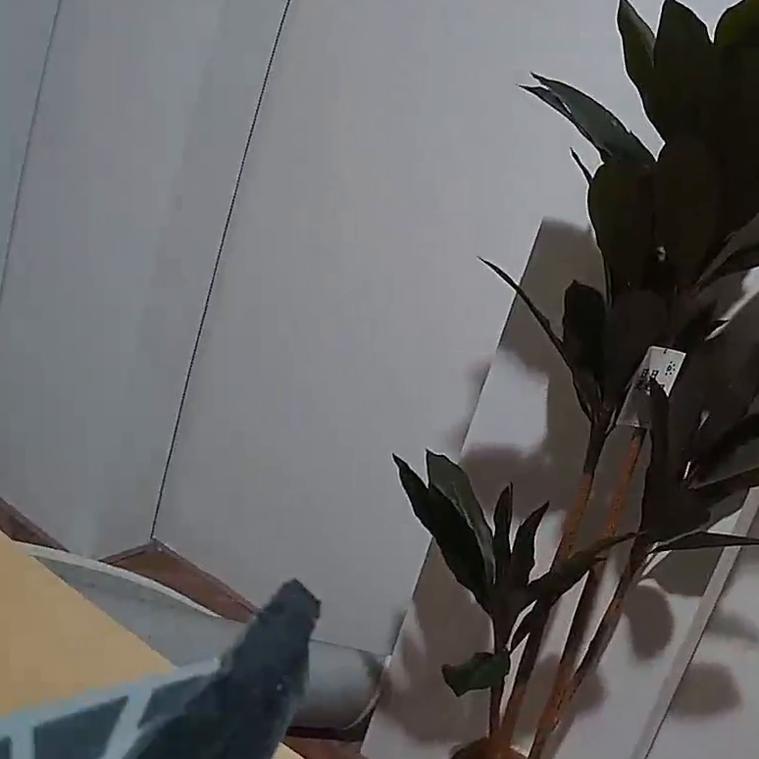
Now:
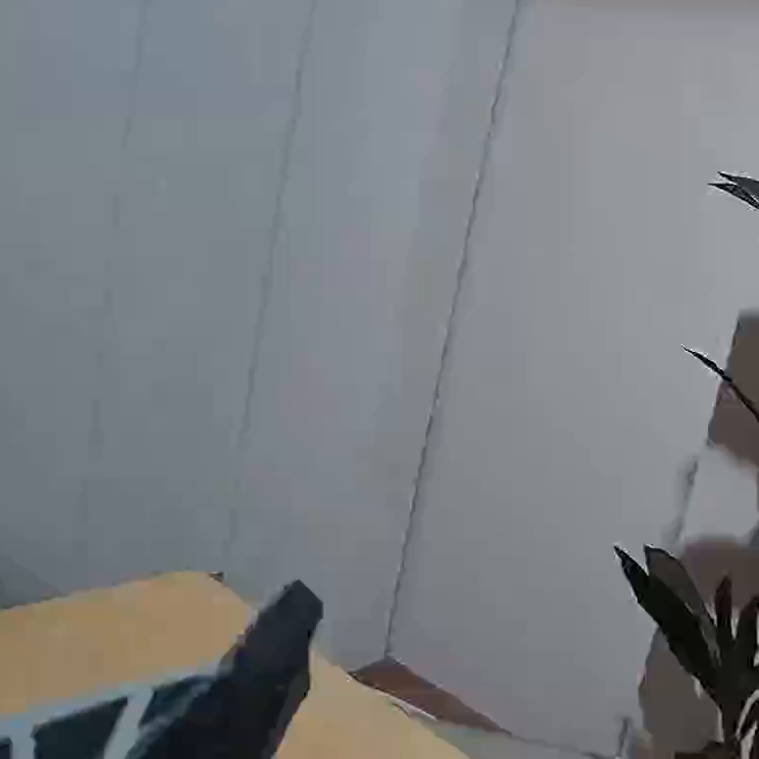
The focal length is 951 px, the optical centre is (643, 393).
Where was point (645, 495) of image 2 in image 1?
[431, 397]
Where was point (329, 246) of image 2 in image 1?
[103, 98]
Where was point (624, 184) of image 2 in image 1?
[433, 65]
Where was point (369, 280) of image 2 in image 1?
[144, 140]
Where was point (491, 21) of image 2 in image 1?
out of view
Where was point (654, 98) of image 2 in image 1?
out of view
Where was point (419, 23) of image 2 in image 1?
out of view
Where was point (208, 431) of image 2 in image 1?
out of view
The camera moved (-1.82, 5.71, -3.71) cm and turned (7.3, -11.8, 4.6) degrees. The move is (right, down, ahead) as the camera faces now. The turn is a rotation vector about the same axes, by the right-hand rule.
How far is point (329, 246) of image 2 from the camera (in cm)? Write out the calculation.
In image 1: (103, 98)
Lens distortion: too large to triangulate
Depth: about 213.6 cm
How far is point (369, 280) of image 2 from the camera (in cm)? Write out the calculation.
In image 1: (144, 140)
Lens distortion: too large to triangulate
Depth: about 208.5 cm
